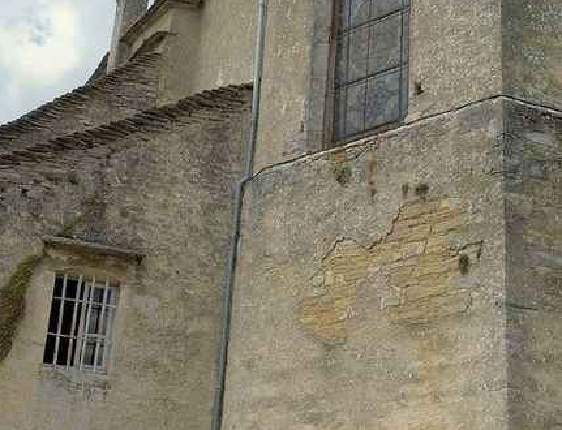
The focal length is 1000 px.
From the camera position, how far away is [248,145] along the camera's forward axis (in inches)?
485

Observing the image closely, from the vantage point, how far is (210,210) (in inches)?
475

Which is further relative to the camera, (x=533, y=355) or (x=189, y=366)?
(x=189, y=366)

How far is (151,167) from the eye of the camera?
11.9 metres

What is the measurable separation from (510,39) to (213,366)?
194 inches

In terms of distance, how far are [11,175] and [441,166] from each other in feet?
15.5

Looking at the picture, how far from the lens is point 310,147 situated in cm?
1140

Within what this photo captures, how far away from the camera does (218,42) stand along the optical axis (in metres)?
14.7

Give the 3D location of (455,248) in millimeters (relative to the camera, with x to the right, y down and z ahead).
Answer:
(1618, 303, 9355)

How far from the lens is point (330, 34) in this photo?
468 inches

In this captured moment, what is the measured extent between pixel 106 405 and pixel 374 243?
3468 millimetres

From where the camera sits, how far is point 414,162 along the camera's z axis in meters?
10.0

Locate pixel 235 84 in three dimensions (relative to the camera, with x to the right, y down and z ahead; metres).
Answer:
(-0.61, -1.75, 13.32)

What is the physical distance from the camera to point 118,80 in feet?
51.2

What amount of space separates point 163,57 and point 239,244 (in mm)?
4950

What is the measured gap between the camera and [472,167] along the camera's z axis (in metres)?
9.45

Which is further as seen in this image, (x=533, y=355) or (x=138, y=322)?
(x=138, y=322)

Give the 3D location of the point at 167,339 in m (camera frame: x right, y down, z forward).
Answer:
(-1.28, 1.39, 11.47)

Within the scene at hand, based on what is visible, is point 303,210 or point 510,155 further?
point 303,210

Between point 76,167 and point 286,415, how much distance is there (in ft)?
12.0

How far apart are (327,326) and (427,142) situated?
6.90ft
